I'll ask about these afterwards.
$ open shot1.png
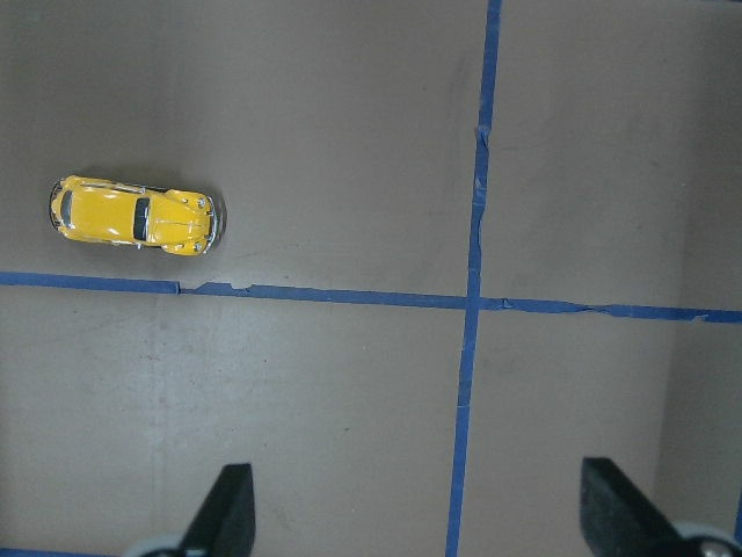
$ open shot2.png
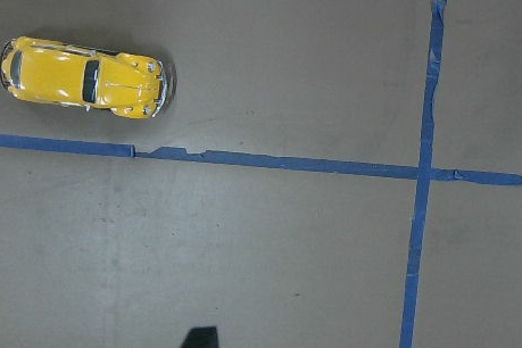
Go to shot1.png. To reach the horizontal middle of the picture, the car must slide right.
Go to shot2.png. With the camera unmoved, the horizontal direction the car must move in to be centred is right.
